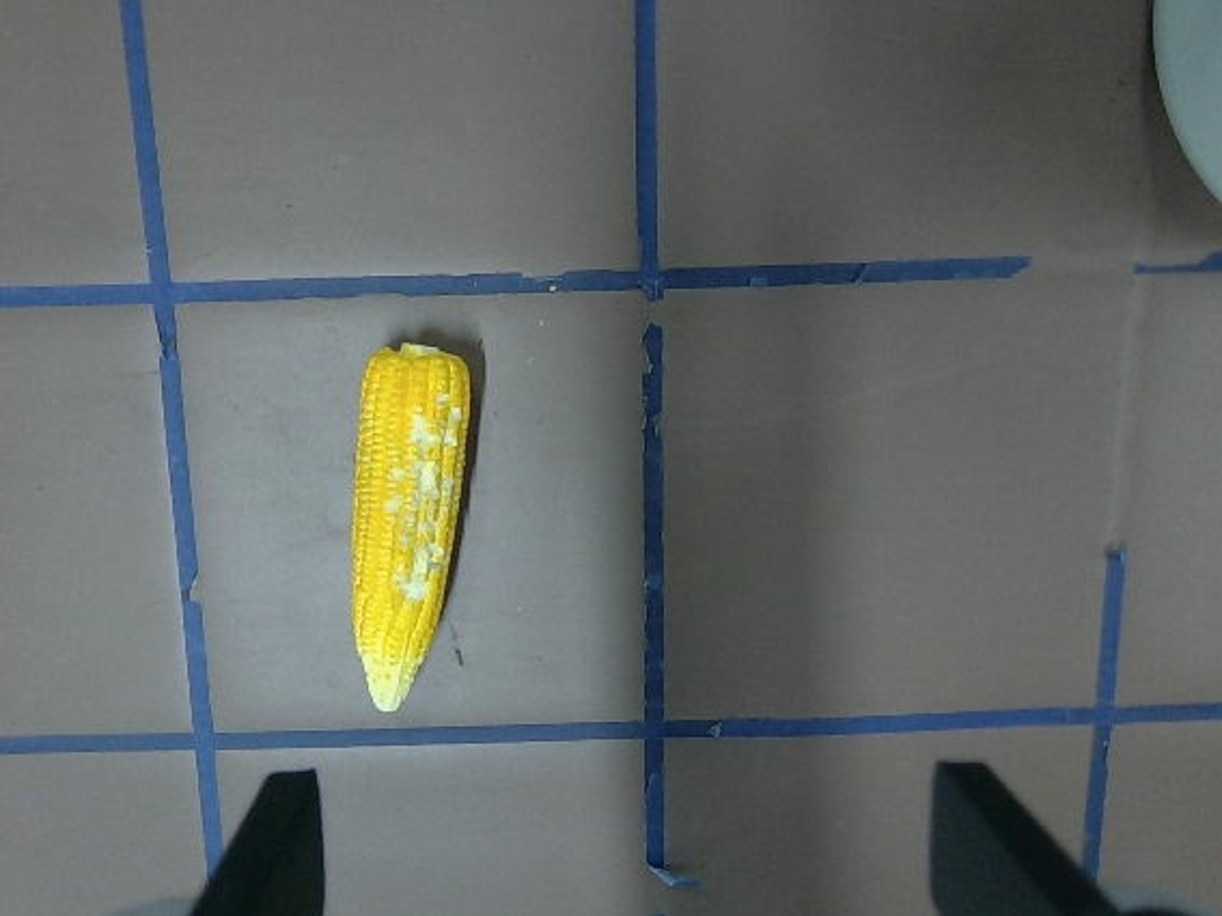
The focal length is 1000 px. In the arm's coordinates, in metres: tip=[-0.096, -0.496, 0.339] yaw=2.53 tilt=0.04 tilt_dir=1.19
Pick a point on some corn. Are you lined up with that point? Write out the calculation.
Corn: pixel (412, 434)
Going straight down, the gripper lands at: (564, 444)
Offset right in the picture: about -0.071 m
Offset up in the picture: about 0.014 m
Picture right, in the arm's axes = (cos(yaw), sin(yaw)) = (cos(2.53), sin(2.53)) = (-0.819, 0.574)
Picture up, in the arm's axes = (-sin(yaw), cos(yaw)) = (-0.574, -0.819)
Move = offset right * picture right + offset up * picture up = -0.071 * (-0.819, 0.574) + 0.014 * (-0.574, -0.819) = (0.050, -0.052) m
New position = tip + move = (-0.096, -0.496) + (0.050, -0.052) = (-0.046, -0.548) m
Distance to move = sqrt(0.050^2 + (-0.052)^2) = 0.072 m
Lined up (within 0.02 m)? 0.072 >= 0.02, so no
